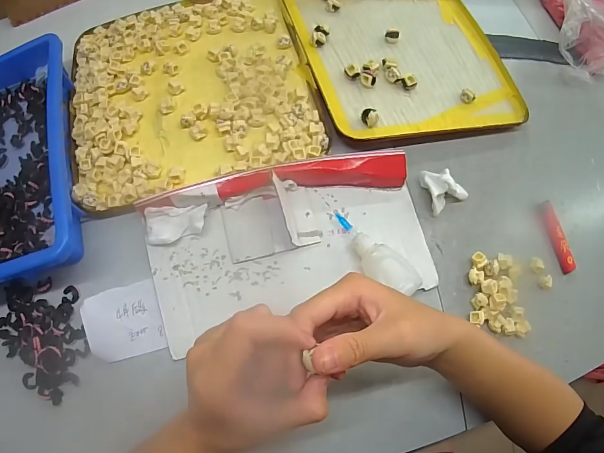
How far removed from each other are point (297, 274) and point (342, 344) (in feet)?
0.426

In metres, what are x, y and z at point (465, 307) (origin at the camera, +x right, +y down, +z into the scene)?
(0.150, 0.071, 0.338)

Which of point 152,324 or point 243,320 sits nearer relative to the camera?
point 243,320

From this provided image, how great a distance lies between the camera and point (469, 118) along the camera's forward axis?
389mm

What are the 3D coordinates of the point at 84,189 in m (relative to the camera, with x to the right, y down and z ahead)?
(-0.188, -0.036, 0.312)

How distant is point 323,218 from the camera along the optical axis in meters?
0.344

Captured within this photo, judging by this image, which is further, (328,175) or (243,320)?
(328,175)

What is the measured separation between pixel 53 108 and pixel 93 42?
0.128 meters

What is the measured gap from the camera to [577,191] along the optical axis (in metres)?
0.389

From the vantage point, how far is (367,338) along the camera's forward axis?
21.3cm

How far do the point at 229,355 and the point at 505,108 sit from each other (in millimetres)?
394

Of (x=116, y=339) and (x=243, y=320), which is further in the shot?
(x=116, y=339)

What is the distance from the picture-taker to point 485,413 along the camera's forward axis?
11.34 inches

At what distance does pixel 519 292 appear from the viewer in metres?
0.346

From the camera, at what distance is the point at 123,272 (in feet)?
1.056

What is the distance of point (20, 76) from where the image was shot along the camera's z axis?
326 millimetres

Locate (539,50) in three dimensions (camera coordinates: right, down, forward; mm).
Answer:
(333, -253, 448)

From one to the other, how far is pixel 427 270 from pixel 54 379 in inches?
13.60

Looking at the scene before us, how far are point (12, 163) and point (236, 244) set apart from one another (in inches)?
9.95

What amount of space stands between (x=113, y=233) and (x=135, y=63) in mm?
189

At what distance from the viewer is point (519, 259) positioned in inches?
13.90
